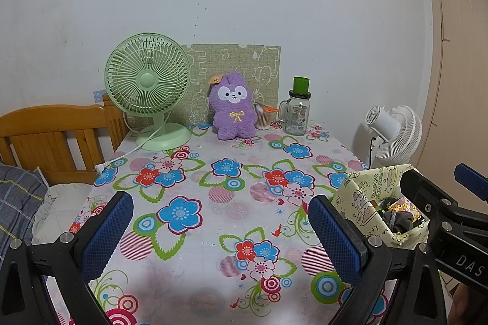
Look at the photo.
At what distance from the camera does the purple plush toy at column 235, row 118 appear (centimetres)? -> 63 cm from the camera.
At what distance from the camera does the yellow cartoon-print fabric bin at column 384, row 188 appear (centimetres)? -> 31 cm from the camera.
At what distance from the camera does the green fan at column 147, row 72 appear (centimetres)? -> 45 cm from the camera.
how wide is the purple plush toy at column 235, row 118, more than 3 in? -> Yes
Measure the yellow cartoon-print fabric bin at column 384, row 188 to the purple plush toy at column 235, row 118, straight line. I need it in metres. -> 0.45 m or so.
